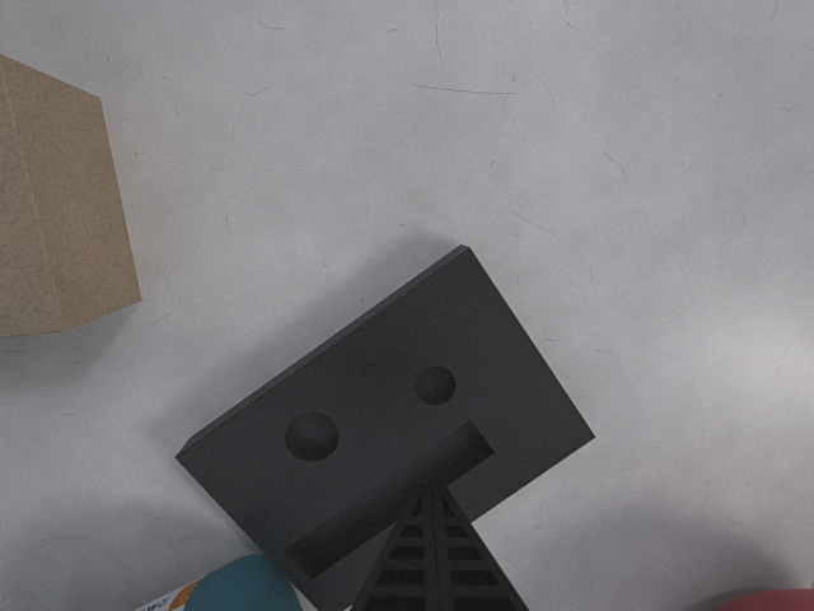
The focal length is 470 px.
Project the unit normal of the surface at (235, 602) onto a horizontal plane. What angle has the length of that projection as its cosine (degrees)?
about 0°
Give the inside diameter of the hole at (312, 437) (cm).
about 2 cm
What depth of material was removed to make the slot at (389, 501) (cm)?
about 1 cm
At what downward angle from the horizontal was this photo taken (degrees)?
about 77°
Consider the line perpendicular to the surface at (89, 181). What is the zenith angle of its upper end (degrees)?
about 90°
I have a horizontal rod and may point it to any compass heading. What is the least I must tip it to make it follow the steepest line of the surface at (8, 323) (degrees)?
about 0°
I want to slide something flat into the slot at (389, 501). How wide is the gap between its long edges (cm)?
about 2 cm
